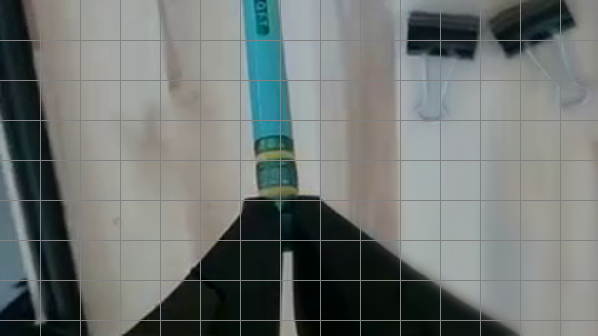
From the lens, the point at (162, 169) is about 0.38 metres away.
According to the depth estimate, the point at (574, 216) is 0.32 metres from the camera.
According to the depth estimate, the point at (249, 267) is 0.08 metres from the camera.
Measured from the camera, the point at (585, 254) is 0.33 metres away.
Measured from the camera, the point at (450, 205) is 0.34 metres away.
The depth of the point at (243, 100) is 0.35 metres.
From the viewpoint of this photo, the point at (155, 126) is 0.37 metres away.
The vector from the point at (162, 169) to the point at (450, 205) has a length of 0.17 metres.
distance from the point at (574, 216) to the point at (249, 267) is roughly 0.29 metres
